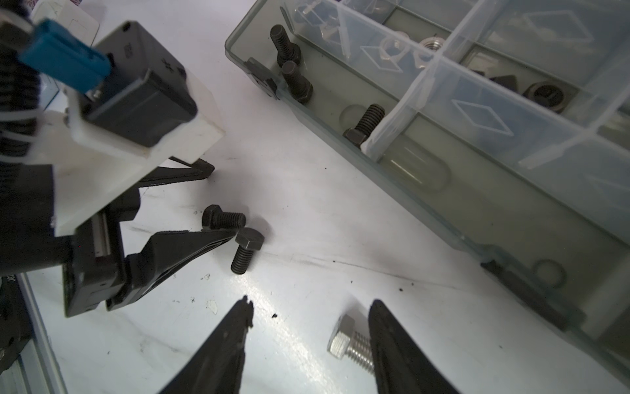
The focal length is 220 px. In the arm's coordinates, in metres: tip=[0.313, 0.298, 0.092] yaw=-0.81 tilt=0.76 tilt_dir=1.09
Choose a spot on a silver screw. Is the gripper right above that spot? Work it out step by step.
Silver screw: pixel (349, 337)
Where the gripper would land: (335, 281)
Gap right in the image ~ 0.012 m
Gap up in the image ~ -0.027 m
Image right, in the arm's axes = (cos(yaw), sin(yaw)) = (cos(-0.81), sin(-0.81)) = (0.689, -0.724)
Image up, in the arm's axes = (-sin(yaw), cos(yaw)) = (0.724, 0.689)
Move = gap right * image right + gap up * image up = 0.012 * (0.689, -0.724) + (-0.027) * (0.724, 0.689) = (-0.011, -0.027) m
New position = tip + move = (0.313, 0.298) + (-0.011, -0.027) = (0.302, 0.271) m
Distance to move = sqrt((-0.011)**2 + (-0.027)**2) = 0.029 m
Lined up (within 0.02 m)? 0.029 >= 0.02, so no
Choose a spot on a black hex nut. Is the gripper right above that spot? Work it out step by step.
Black hex nut: pixel (545, 94)
Where the gripper would land: (335, 281)
Gap right in the image ~ 0.142 m
Gap up in the image ~ 0.112 m
Image right, in the arm's axes = (cos(yaw), sin(yaw)) = (cos(-0.81), sin(-0.81)) = (0.689, -0.724)
Image up, in the arm's axes = (-sin(yaw), cos(yaw)) = (0.724, 0.689)
Move = gap right * image right + gap up * image up = 0.142 * (0.689, -0.724) + 0.112 * (0.724, 0.689) = (0.179, -0.026) m
New position = tip + move = (0.313, 0.298) + (0.179, -0.026) = (0.492, 0.272) m
Distance to move = sqrt(0.179**2 + (-0.026)**2) = 0.181 m
Lined up (within 0.02 m)? 0.181 >= 0.02, so no
